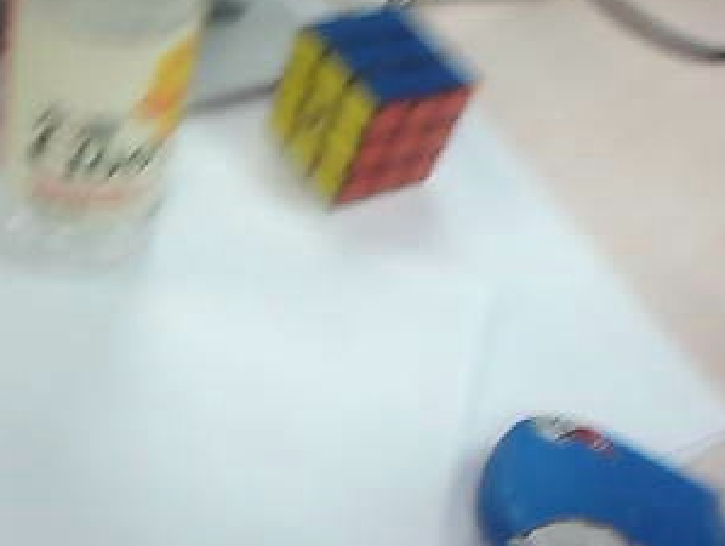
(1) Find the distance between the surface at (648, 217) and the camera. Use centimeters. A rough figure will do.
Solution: Depth: 54 cm.
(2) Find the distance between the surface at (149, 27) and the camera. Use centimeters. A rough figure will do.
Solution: Depth: 33 cm.
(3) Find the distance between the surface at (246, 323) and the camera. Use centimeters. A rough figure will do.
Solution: Depth: 41 cm.
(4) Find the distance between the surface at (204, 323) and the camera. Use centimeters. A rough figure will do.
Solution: Depth: 41 cm.
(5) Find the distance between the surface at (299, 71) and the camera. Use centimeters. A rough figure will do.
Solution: Depth: 46 cm.
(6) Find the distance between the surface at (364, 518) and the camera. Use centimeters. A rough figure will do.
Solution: Depth: 38 cm.
